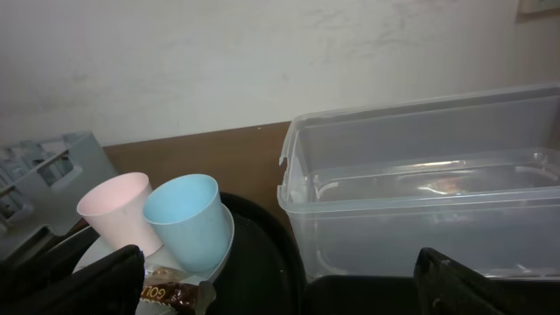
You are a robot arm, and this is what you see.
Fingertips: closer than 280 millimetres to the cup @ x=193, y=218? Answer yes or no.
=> Yes.
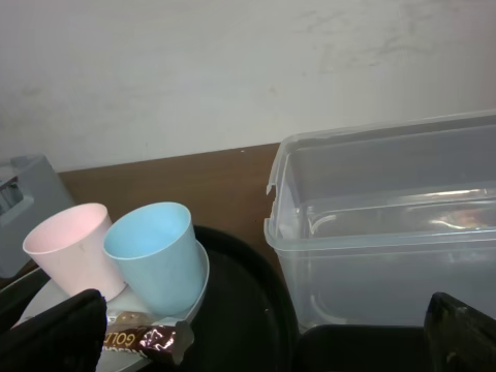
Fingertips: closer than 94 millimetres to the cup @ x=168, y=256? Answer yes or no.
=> No.
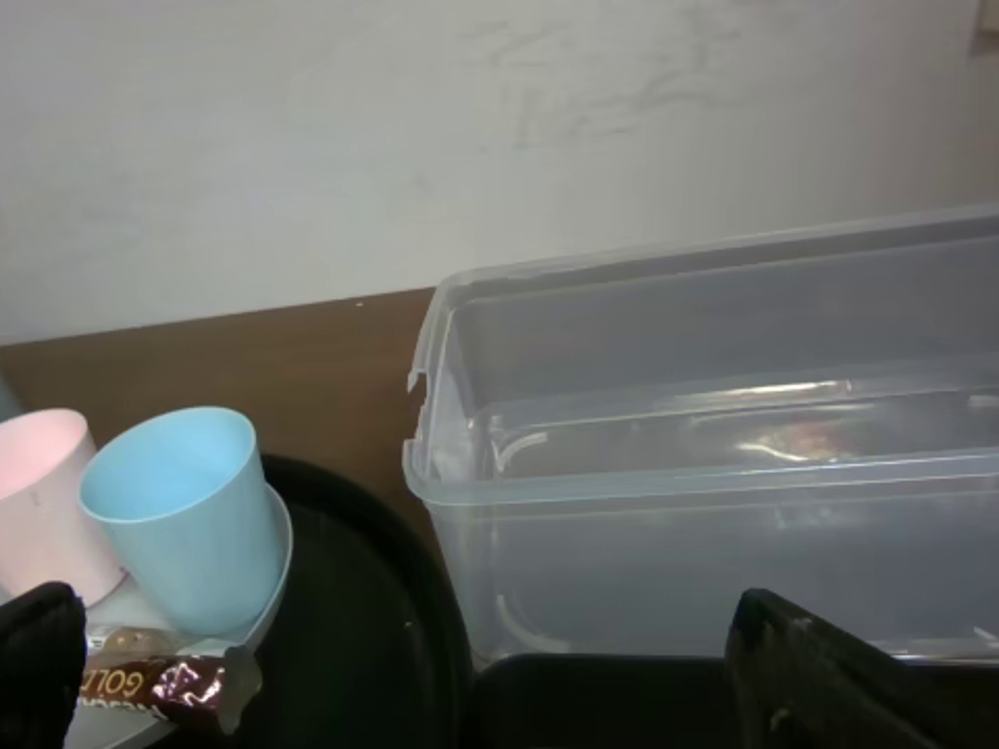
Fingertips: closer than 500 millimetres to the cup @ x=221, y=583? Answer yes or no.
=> Yes.
